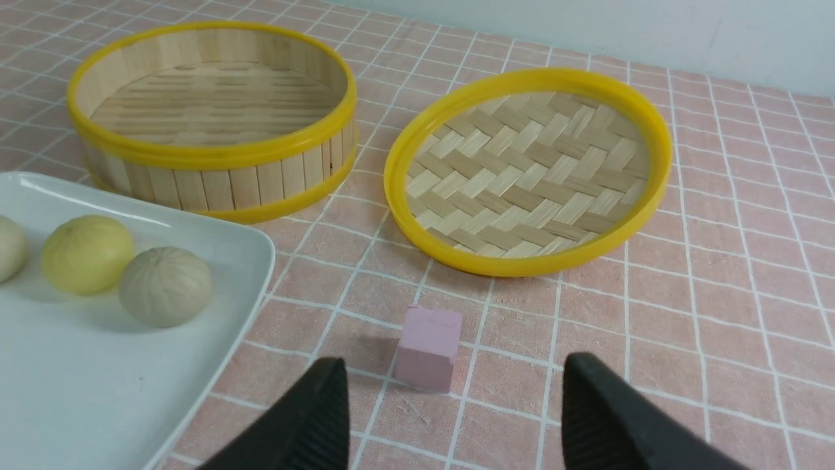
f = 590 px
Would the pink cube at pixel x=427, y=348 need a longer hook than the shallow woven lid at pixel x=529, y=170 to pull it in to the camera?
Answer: no
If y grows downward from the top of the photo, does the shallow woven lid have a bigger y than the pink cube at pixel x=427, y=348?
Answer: no
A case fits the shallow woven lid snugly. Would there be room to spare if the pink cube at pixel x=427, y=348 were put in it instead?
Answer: yes
